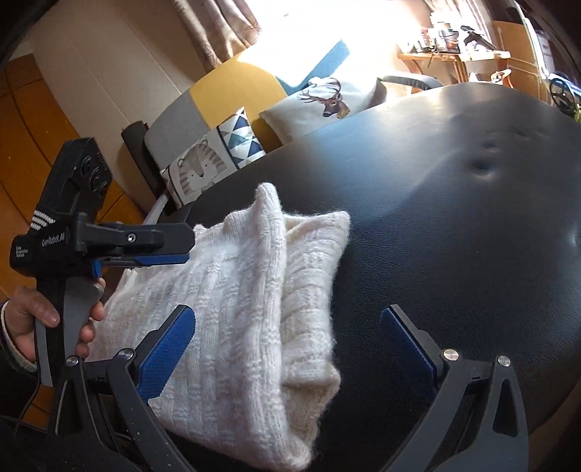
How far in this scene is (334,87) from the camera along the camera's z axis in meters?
0.688

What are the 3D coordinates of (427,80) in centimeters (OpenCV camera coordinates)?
(41.9, -47.7, 42.7)

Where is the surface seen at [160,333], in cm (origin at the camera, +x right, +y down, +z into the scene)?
(-5.5, 4.0, 8.0)

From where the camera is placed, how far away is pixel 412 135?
9.87 inches

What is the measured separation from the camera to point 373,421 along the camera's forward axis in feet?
0.286

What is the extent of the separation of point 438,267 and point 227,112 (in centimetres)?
100.5

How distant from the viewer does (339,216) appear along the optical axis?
18.2cm

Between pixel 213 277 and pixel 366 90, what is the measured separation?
84.3 centimetres

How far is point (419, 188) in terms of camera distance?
7.30 inches

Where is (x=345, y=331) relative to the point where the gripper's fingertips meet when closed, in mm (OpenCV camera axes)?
(39, 24, 9)

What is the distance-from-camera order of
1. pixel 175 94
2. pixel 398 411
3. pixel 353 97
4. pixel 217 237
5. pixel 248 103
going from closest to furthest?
1. pixel 398 411
2. pixel 217 237
3. pixel 353 97
4. pixel 248 103
5. pixel 175 94

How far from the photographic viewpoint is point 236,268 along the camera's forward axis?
0.187 metres

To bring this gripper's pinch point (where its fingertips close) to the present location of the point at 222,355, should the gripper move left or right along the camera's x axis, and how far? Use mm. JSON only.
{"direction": "left", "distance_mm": 43}

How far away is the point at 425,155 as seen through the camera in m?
0.211

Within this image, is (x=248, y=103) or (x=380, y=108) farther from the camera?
(x=248, y=103)

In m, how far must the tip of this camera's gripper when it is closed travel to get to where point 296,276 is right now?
0.025

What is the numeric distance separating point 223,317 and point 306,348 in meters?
0.068

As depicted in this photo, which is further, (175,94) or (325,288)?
(175,94)

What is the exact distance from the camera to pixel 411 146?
23.6 centimetres

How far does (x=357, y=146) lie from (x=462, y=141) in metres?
0.158

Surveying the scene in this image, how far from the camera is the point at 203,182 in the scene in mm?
893

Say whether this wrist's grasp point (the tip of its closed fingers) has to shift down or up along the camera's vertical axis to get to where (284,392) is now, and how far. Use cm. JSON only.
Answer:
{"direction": "down", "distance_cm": 4.5}

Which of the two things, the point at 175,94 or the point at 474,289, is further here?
the point at 175,94

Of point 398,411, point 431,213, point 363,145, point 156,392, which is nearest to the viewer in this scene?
point 156,392

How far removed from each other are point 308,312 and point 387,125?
33.1 centimetres

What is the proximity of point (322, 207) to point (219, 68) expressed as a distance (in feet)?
3.313

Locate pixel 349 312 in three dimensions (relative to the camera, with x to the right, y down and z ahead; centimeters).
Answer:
(4.4, 5.0, 14.6)
